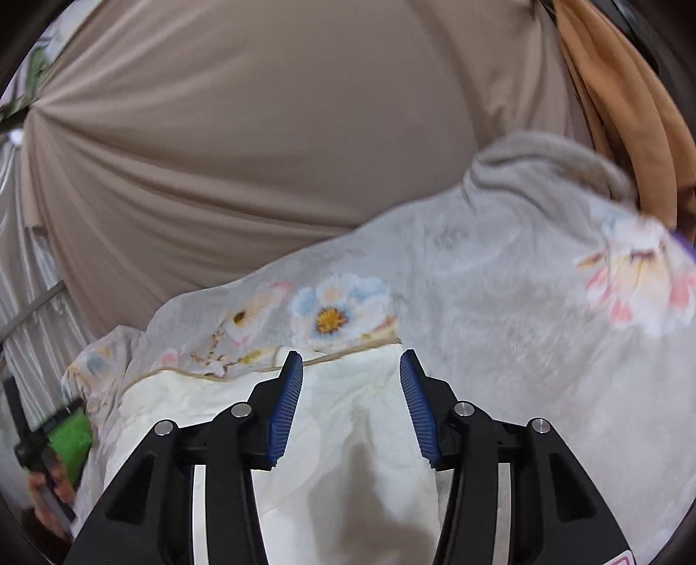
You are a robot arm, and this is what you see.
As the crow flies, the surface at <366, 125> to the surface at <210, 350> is twenty-one inches.
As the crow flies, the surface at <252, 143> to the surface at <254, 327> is fourteen inches.
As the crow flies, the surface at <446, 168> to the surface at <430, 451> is twenty-two inches.
